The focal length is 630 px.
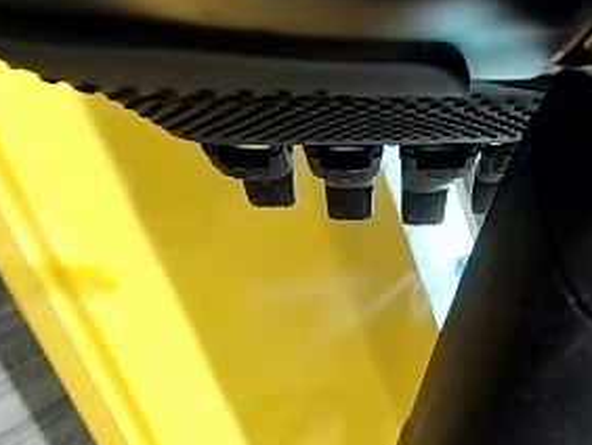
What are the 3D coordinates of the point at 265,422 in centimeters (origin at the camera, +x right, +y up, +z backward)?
(-2.6, -18.1, -57.3)

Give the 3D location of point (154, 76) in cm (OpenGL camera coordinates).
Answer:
(-1.5, 1.6, -7.5)

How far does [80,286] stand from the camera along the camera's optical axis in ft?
1.570

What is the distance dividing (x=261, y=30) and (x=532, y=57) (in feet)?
0.089

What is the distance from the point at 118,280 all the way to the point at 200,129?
424 millimetres

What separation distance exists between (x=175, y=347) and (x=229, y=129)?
0.451 meters

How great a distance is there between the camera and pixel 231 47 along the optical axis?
67 mm

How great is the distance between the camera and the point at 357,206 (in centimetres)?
19.5

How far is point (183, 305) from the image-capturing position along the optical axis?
0.532 m

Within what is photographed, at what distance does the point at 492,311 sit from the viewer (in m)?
0.063

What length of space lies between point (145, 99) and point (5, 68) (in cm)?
43.0

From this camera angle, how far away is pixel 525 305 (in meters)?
0.059

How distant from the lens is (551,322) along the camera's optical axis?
0.058m

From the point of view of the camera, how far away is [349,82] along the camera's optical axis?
7.3 centimetres

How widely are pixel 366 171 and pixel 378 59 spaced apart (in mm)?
96

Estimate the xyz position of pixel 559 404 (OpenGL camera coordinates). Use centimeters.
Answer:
(2.6, -1.8, -5.8)

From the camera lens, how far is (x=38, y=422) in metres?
0.652
